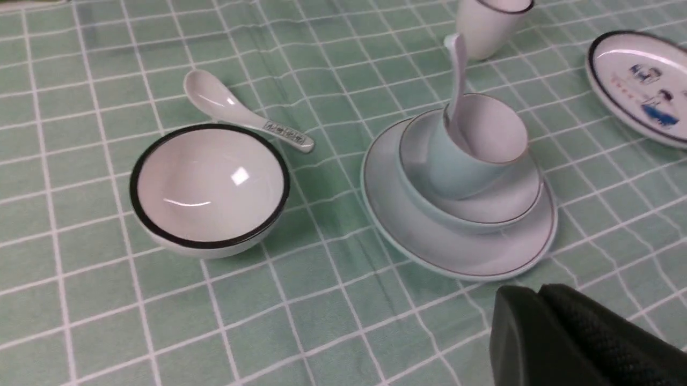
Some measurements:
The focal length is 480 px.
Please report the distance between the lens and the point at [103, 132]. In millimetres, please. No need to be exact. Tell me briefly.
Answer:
430 mm or so.
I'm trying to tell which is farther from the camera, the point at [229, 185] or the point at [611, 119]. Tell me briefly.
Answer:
I think the point at [611, 119].
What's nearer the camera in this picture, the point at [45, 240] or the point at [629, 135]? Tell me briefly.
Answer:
It's the point at [45, 240].
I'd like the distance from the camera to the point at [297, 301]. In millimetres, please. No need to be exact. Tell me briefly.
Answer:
Its depth is about 370 mm.
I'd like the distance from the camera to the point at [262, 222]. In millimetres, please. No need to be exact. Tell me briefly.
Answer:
Its depth is about 346 mm.
